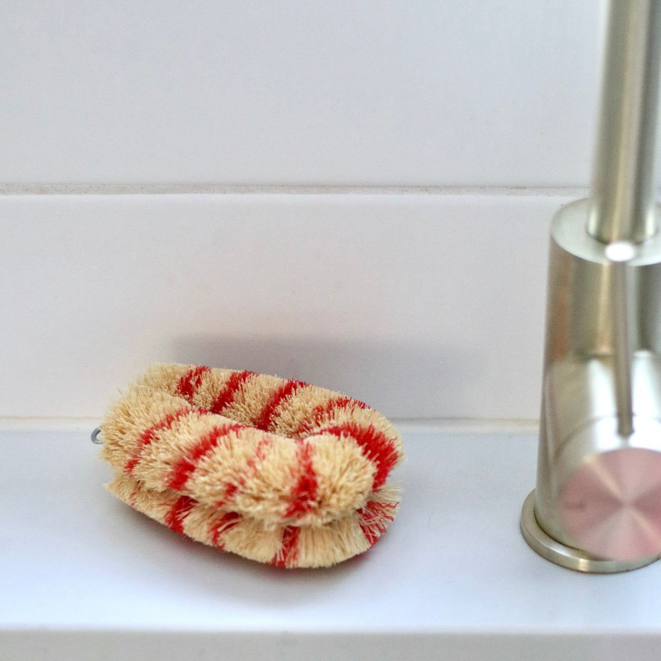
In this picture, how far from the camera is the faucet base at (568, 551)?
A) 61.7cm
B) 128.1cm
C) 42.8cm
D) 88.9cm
C)
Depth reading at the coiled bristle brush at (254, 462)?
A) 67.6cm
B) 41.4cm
B)
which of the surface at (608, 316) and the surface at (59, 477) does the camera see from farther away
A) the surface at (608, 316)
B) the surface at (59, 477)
B)
